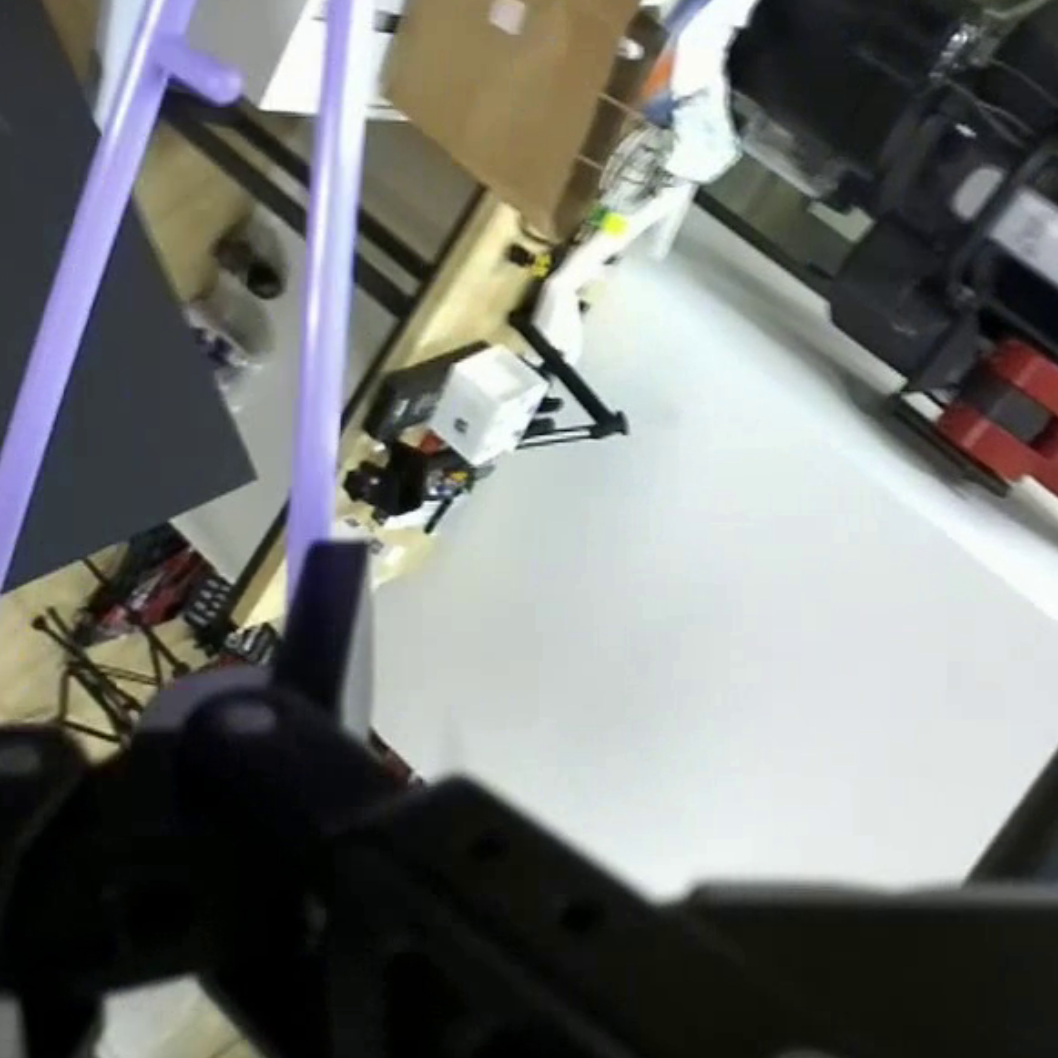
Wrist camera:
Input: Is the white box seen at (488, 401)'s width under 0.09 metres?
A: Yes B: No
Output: B
